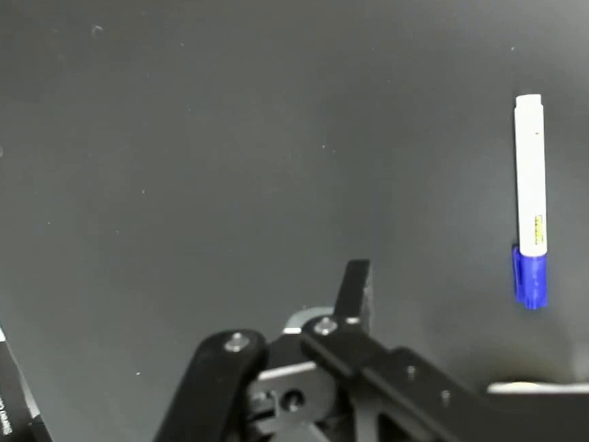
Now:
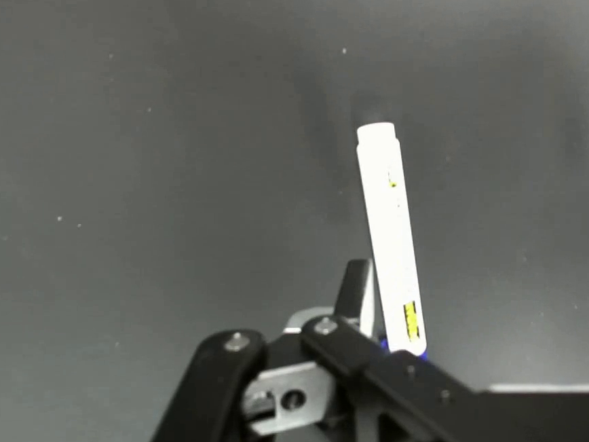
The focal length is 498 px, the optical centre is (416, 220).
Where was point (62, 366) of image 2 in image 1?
[304, 245]
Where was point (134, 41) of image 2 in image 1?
[387, 36]
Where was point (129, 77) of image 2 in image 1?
[381, 57]
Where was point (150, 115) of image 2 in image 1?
[389, 81]
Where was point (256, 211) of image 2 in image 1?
[443, 147]
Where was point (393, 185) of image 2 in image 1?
[538, 130]
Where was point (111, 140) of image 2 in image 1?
[363, 96]
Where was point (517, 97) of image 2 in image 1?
out of view
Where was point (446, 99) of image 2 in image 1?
[578, 77]
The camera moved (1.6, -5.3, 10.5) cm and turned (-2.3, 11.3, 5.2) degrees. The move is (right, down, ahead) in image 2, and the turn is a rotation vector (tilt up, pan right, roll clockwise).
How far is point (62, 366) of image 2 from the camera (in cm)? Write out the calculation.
Match in image 1: (304, 245)
Lens distortion: small
With the camera's turn undone = (304, 245) rotated by (2.3, -11.3, -5.2) degrees = (197, 241)
Shift in x = 197 - 62 = 135 px
Pixels from centre = 197 - 416 = -219 px
Depth = (focal length * move right - pixels from centre * move ahead) / shift = (498 * 1.6 - (-219) * 10.5) / 135 = (796.8 - (-2299.5)) / 135 = 3096.3 / 135 = 22.9 cm
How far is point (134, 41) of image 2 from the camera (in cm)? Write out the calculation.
Match in image 1: (387, 36)
Lens distortion: small
With the camera's turn undone = (387, 36) rotated by (2.3, -11.3, -5.2) degrees = (266, 14)
Shift in x = 266 - 134 = 132 px
Pixels from centre = 266 - 416 = -150 px
Depth = (focal length * move right - pixels from centre * move ahead) / shift = (498 * 1.6 - (-150) * 10.5) / 132 = (796.8 - (-1575)) / 132 = 2371.8 / 132 = 18.0 cm
